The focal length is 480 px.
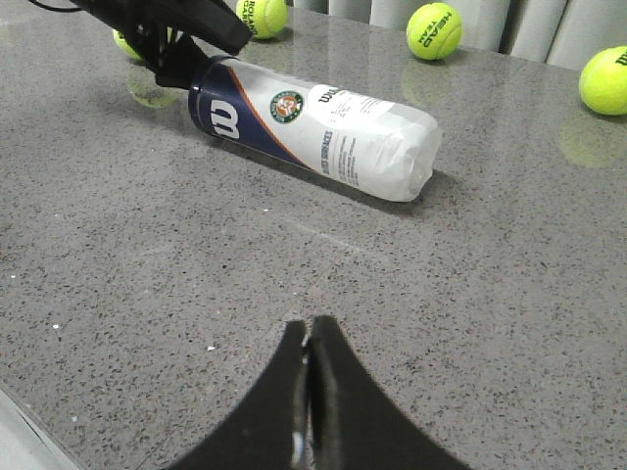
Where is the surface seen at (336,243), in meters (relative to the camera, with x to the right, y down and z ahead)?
(0.020, 0.015, 0.361)

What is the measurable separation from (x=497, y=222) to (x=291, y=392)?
1.097ft

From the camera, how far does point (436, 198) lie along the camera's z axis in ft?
1.318

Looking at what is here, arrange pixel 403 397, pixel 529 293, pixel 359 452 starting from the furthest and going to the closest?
pixel 529 293, pixel 403 397, pixel 359 452

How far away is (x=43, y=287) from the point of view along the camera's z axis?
0.328m

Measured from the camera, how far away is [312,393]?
9.3 centimetres

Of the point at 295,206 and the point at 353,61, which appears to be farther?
the point at 353,61

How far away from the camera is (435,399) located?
10.51 inches

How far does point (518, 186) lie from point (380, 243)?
14.4 cm

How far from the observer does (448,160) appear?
1.459ft

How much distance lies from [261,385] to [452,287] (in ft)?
0.876

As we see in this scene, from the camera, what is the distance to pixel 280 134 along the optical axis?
0.397 metres

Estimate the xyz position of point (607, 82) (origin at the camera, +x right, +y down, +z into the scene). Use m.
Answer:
(0.289, -0.137, 0.473)

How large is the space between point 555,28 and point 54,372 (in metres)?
0.632

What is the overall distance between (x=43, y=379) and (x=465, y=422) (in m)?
0.235

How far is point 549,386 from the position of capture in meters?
0.273

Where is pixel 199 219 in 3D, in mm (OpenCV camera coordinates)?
(-88, -3, 381)

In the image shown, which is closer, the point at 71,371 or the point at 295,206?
the point at 71,371

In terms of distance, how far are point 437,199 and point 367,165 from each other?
0.076 metres

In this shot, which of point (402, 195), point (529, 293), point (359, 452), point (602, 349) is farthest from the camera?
point (402, 195)

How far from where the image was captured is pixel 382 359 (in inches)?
11.24

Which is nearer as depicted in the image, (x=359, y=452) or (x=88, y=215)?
(x=359, y=452)

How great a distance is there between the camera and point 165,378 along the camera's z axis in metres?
0.277
